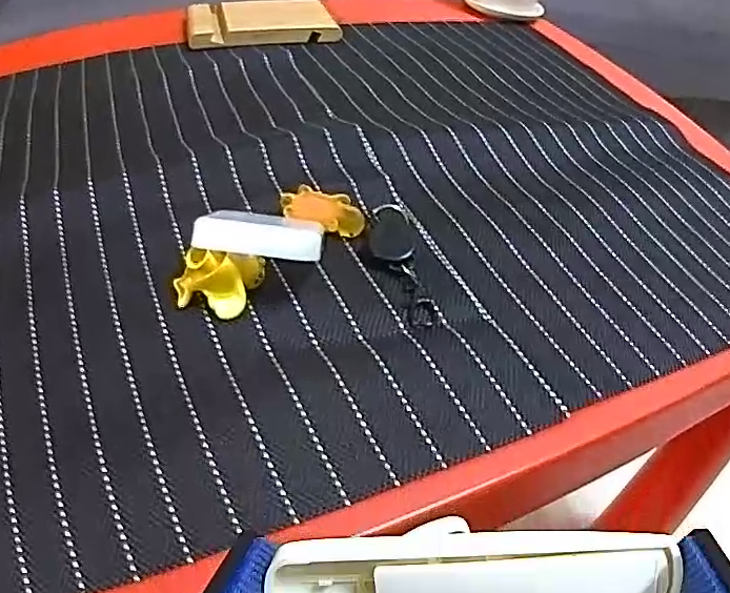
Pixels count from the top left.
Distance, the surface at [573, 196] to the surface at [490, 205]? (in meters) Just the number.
0.061

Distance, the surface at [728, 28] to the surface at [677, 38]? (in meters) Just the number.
0.167

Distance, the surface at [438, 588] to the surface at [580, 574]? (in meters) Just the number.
0.025

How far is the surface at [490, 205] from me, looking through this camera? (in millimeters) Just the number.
367

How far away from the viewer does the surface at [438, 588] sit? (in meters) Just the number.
0.100

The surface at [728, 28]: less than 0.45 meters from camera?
no

